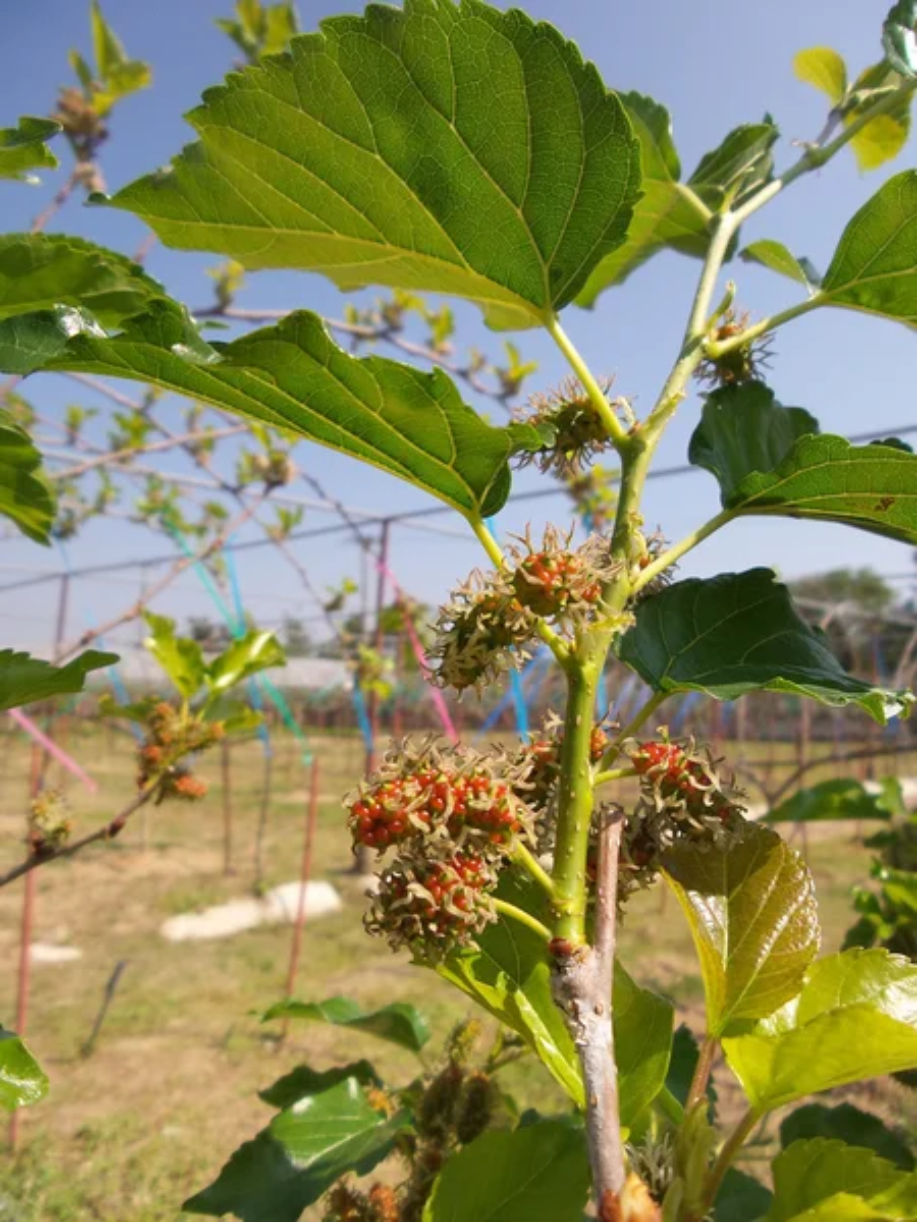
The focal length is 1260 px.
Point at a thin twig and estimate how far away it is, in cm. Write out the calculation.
Position in the image: (598, 1025)
Edges: (602, 825), (602, 1220)
Size in the image = 1220 - 825 = 395 px
Physical size ~ 8.9 cm
Depth = focal length * physical size / size in the image = 1260 * 8.9 / 395 = 28.4 cm
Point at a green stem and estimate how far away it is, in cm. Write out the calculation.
Position in the image: (577, 799)
Edges: (569, 941), (598, 644)
Size in the image = sqrt((598 - 569)**2 + (941 - 644)**2) = 298 px
Physical size ~ 7.2 cm
Depth = focal length * physical size / size in the image = 1260 * 7.2 / 298 = 30.4 cm
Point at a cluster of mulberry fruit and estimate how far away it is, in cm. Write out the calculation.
Position in the image: (439, 842)
Edges: (416, 954), (457, 748)
Size in the image = sqrt((457 - 416)**2 + (954 - 748)**2) = 210 px
Physical size ~ 4.9 cm
Depth = focal length * physical size / size in the image = 1260 * 4.9 / 210 = 29.4 cm
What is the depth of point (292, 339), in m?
0.300
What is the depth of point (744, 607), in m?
0.375
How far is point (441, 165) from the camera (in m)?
0.328
